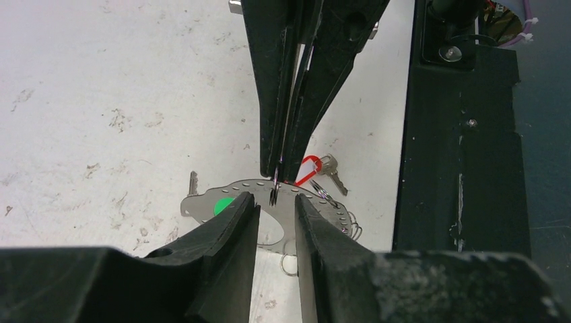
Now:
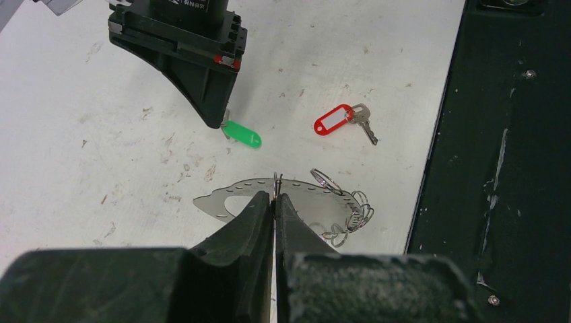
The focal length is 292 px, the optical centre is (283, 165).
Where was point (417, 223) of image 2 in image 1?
hidden
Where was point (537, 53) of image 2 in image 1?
[475, 104]
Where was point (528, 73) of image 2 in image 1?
[471, 122]
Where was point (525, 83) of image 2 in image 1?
[470, 130]
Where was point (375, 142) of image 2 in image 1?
[345, 193]
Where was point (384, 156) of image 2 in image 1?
[355, 206]
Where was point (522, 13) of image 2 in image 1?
[458, 69]
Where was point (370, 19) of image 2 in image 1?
hidden
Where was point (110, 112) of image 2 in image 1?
[44, 171]
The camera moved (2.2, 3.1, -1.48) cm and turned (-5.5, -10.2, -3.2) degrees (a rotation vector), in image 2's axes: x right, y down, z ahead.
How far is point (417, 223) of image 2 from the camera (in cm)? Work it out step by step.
In image 1: hidden, so can't triangulate
Depth: about 29.0 cm
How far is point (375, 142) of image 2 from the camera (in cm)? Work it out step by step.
In image 1: (345, 193)
Lens distortion: small
With the camera's turn undone = (345, 193) rotated by (5.5, 10.2, 3.2) degrees = (401, 171)
Disparity in y = 171 - 142 = 29 px
Pixels from centre = 171 - 165 = 6 px
Depth = (focal length * move down - pixels from centre * move ahead) / disparity = (292 * 3.1 - 6 * (-1.48)) / 29 = (905.2 - (-8.88)) / 29 = 914.08 / 29 = 31.5 cm
